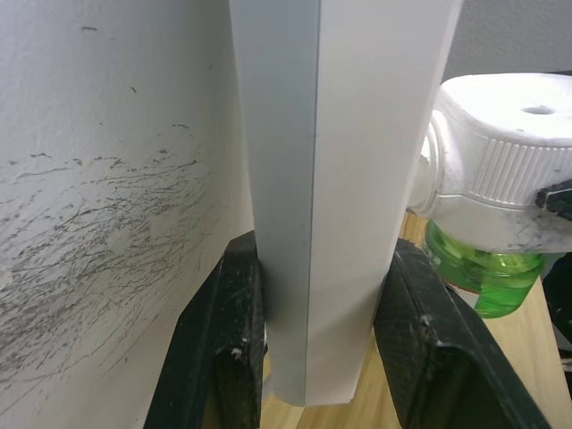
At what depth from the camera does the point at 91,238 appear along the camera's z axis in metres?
0.078

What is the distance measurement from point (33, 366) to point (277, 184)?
0.068 meters

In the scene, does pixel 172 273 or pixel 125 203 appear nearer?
pixel 125 203

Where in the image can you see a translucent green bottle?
(478, 281)

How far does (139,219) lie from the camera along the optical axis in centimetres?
8.8

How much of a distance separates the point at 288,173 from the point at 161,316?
7.9 centimetres

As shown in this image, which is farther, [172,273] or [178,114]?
[172,273]

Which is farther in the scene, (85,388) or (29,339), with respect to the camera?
(85,388)

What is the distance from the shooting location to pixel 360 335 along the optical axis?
0.083 metres

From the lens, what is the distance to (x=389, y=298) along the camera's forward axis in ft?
0.237

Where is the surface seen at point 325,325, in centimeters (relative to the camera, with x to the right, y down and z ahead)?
(1.0, 2.6, 8.1)

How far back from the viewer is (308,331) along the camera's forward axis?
83 millimetres

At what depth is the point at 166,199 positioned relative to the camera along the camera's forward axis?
3.68 inches

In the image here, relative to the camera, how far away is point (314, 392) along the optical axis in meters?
0.102

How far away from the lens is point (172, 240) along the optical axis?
0.103 m

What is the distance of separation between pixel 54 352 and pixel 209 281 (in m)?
0.044

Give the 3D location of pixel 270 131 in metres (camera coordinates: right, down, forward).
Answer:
(-0.002, -0.013, 0.058)

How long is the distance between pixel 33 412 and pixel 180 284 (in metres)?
0.048
